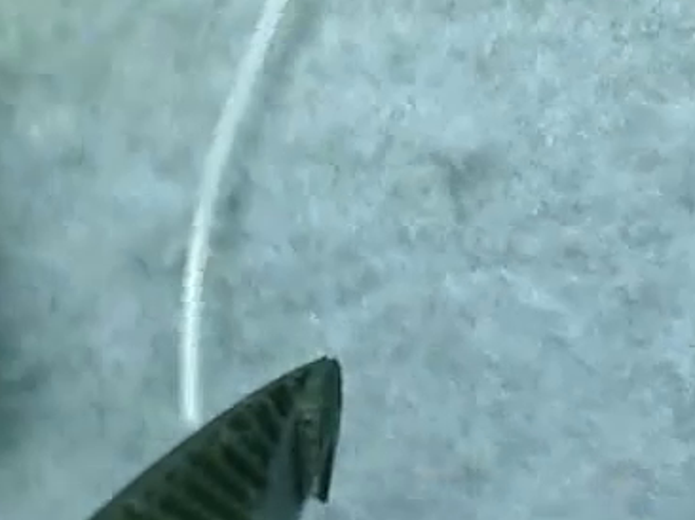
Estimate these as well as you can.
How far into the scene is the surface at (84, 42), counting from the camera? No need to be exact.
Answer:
17 centimetres.
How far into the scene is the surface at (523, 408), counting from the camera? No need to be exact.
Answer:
17 centimetres.
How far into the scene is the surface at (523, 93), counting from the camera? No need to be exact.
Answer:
17 centimetres.
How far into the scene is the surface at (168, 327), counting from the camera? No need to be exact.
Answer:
17 centimetres.
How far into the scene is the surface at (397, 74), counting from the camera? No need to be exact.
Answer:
17 centimetres.
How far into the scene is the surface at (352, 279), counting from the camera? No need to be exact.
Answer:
17 centimetres.
